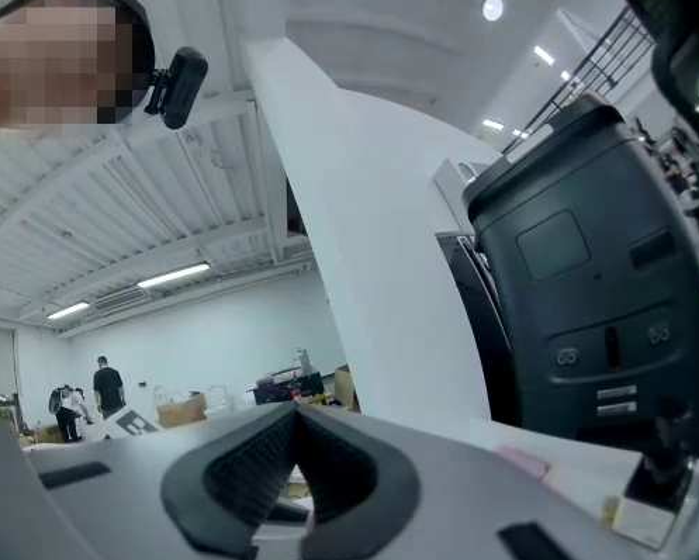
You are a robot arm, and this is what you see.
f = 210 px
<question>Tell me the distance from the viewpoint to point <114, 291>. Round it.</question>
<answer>2.3 m.</answer>
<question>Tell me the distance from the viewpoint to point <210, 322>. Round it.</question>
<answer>3.1 m.</answer>
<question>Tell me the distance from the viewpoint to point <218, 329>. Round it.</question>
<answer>3.1 m.</answer>
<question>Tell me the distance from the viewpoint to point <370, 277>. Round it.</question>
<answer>0.4 m.</answer>
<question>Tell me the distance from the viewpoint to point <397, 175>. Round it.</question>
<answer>0.5 m.</answer>
